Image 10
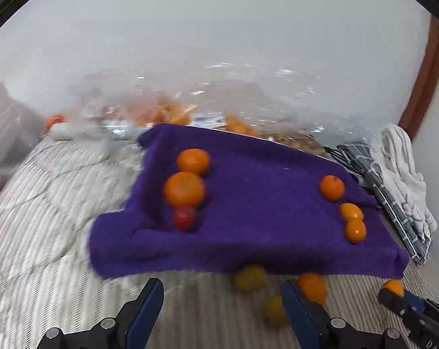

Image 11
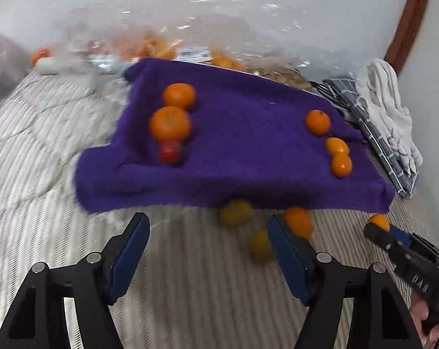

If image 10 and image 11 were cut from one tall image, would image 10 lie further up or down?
Up.
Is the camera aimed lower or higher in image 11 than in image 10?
Lower.
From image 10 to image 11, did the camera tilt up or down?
Down.
